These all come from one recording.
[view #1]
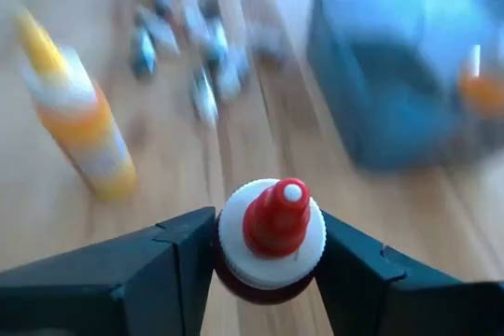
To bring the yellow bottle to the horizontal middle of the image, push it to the right.
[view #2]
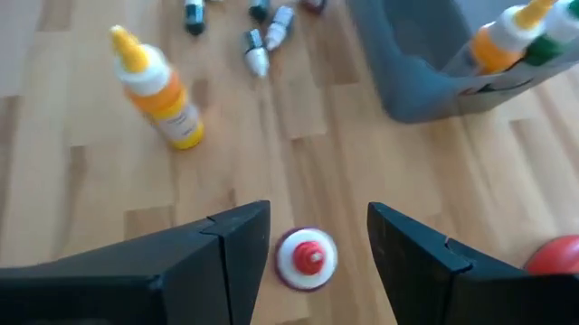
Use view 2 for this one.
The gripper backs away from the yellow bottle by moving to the right.
